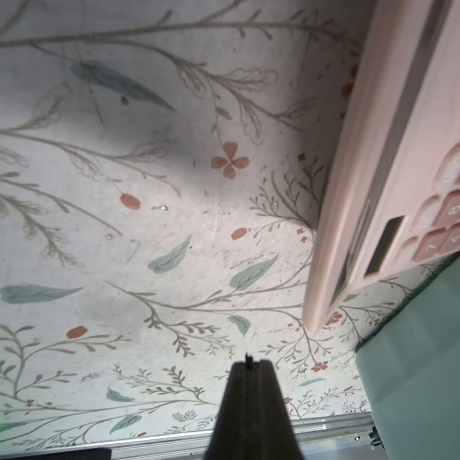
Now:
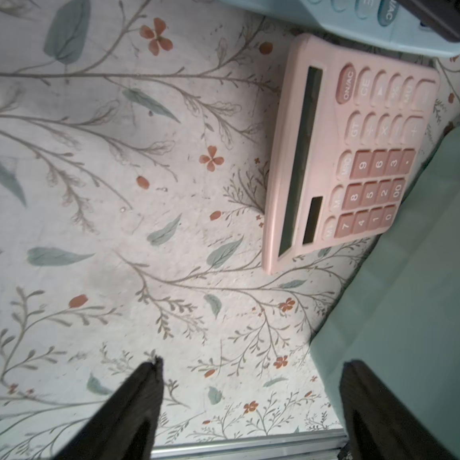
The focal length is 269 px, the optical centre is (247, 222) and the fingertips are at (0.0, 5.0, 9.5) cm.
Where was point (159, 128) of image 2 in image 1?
[143, 123]
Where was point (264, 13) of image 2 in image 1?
out of view
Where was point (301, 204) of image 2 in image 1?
[372, 229]
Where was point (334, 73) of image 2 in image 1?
out of view
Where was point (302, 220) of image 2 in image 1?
[369, 249]
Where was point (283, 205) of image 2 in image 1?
[348, 235]
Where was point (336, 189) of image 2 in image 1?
[429, 202]
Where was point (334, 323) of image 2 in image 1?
[391, 339]
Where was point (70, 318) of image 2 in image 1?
[72, 346]
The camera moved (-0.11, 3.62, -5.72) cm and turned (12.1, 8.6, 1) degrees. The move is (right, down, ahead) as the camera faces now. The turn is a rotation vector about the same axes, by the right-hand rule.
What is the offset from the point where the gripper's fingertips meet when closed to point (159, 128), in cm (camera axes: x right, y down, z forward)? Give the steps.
In image 1: (143, 123)
Lens distortion: small
Corrected for the turn = (143, 123) rotated by (-12.1, -8.6, -1) degrees = (99, 181)
Disparity in x = 99 - 159 = -60 px
Pixels from centre = 99 - 247 = -148 px
Depth = (focal length × move right - pixels from centre × move ahead) / disparity = (269 × (-0.11) - (-148) × (-5.72)) / (-60) = (-29.59 - 846.56) / (-60) = -876.15 / (-60) = 14.6 cm
Right of the camera ≈ -4.8 cm
Down from the camera ≈ -4.8 cm
From the fingertips = (right, down, depth) - fingertips = (-4.8, -4.8, 14.6) - (0.0, 5.0, 9.5) = (-4.8, -9.8, 5.1) cm
Is that point where the fingertips would close? no
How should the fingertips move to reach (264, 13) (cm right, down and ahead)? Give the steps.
In image 1: out of view, so can't triangulate
Depth by eye ≈ 13.0 cm
Right of the camera ≈ 0.8 cm
Down from the camera ≈ -9.5 cm
From the fingertips = (right, down, depth) - fingertips = (0.8, -9.5, 13.0) - (0.0, 5.0, 9.5) = (0.8, -14.5, 3.5) cm
Is that point where the fingertips would close? no
